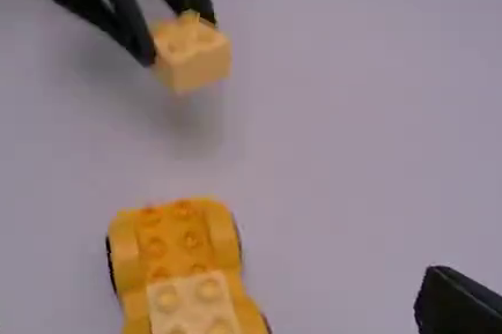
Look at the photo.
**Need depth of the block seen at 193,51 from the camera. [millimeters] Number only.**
203

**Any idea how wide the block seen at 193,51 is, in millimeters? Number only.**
35

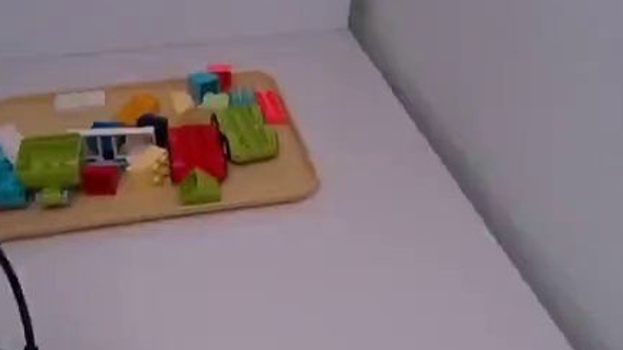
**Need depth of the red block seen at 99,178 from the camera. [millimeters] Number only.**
594

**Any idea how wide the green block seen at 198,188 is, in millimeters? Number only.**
44

